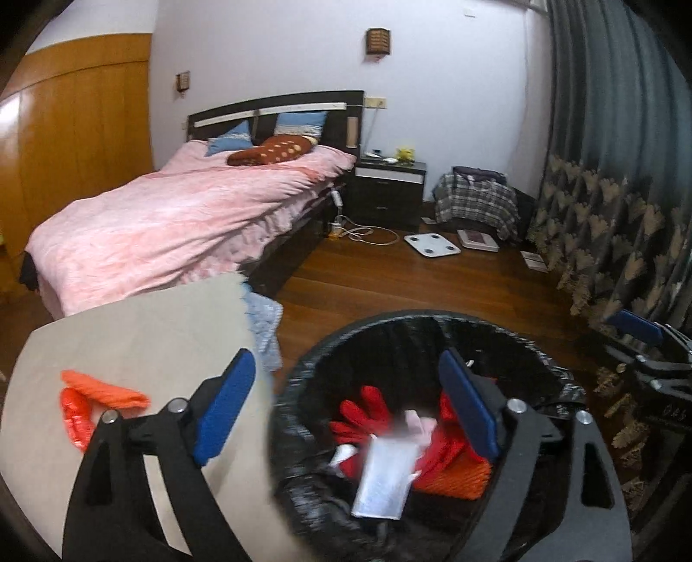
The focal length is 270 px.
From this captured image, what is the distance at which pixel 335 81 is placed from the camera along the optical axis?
5.585 feet

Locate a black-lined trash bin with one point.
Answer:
[536,345]

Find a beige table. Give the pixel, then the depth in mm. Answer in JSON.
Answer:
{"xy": [142, 328], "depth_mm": 318}

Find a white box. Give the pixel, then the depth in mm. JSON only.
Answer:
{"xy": [384, 479], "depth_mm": 236}

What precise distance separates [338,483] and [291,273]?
3.813ft

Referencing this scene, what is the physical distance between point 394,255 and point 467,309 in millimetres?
575

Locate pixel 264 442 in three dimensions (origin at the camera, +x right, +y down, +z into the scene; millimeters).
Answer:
(-79, 150, 210)

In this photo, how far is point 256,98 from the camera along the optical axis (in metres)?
1.921

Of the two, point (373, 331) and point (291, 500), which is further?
point (373, 331)

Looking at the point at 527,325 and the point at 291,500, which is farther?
the point at 527,325

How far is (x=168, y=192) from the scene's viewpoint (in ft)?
3.307

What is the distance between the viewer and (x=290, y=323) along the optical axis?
1078 millimetres

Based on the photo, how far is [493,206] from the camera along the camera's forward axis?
166.2cm

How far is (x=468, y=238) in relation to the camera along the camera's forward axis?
67.98 inches

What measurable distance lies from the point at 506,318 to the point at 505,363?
96.5 cm

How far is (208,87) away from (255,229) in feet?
7.668

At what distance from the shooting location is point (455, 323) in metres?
0.336

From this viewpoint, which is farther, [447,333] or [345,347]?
[447,333]

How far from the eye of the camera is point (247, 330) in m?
0.353

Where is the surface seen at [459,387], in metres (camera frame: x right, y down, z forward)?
(0.043, 0.040, 0.090)
